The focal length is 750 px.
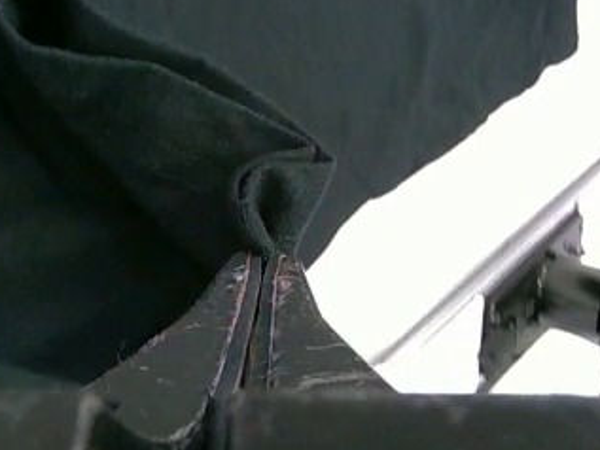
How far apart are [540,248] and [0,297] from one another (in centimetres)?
48.7

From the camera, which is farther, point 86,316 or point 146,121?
point 86,316

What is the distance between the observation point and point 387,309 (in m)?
0.446

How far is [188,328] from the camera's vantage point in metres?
0.103

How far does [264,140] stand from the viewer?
0.560ft

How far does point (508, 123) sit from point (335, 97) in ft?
0.720

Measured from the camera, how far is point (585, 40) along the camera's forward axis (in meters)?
0.624

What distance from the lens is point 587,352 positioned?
2.735 ft

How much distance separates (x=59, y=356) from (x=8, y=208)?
5.1cm

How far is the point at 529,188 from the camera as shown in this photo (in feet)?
1.931

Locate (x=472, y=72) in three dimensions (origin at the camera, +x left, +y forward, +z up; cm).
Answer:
(-10.8, 46.3, 9.6)

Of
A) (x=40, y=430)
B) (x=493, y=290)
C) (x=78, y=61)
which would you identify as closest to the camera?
(x=40, y=430)

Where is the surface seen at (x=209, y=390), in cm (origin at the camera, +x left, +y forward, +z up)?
(1.0, 8.1, -1.8)

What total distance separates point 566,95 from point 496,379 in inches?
9.51

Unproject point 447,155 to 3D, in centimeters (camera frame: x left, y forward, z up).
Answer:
(-9.2, 46.6, 4.4)

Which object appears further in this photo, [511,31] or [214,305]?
[511,31]

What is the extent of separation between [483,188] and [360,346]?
0.161 meters

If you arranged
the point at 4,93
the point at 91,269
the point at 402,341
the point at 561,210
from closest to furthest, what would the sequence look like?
the point at 4,93
the point at 91,269
the point at 402,341
the point at 561,210

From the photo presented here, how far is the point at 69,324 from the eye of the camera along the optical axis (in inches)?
9.34

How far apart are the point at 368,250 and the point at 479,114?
0.137 m

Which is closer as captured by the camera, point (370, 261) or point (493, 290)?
point (370, 261)

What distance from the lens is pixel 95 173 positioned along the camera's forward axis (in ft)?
0.731

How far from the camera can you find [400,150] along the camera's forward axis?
41.3 cm
